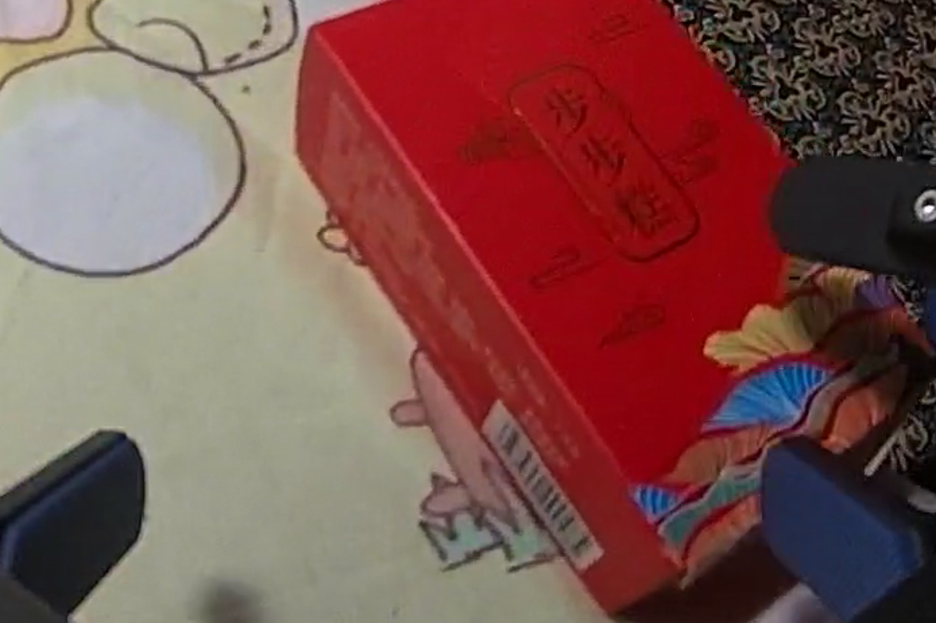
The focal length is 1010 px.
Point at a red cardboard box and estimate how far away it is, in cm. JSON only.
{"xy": [518, 140], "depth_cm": 18.9}
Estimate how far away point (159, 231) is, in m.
0.207
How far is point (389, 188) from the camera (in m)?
0.189
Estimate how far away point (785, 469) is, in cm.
12.7
